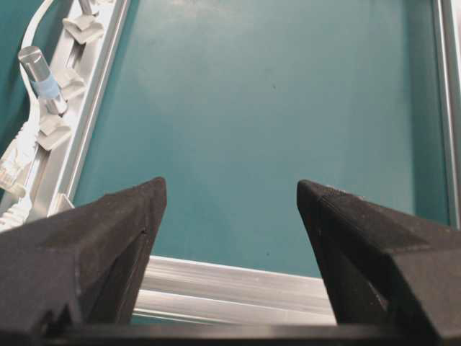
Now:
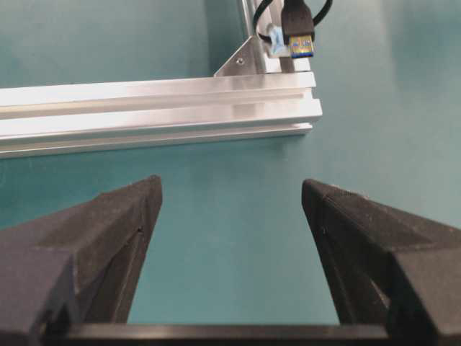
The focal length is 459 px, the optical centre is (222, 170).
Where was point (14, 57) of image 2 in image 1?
[215, 217]
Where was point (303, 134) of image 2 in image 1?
out of view
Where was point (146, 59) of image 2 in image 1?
hidden
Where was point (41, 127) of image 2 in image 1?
[239, 315]
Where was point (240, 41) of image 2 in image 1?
hidden
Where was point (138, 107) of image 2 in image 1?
hidden
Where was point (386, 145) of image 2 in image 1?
out of view
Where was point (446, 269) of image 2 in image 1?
on the gripper
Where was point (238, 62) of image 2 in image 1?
hidden
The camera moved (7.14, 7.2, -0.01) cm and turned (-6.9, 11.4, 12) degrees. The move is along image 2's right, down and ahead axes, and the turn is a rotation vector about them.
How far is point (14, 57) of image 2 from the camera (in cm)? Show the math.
Match in image 1: (215, 217)
Lens distortion: small
With the camera's turn undone = (215, 217) rotated by (6.9, -11.4, -12) degrees = (127, 172)
Shift in y = 172 - 57 = 115 px
Pixels from centre = 172 - 170 = 2 px
Depth = (focal length * move down - pixels from centre * move ahead) / shift = (459 * 7.2 - 2 * (-0.01)) / 115 = (3304.8 - (-0.02)) / 115 = 3304.82 / 115 = 28.7 cm
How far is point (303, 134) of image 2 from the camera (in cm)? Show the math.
Match in image 1: out of view, so can't triangulate
Depth ≈ 29.8 cm
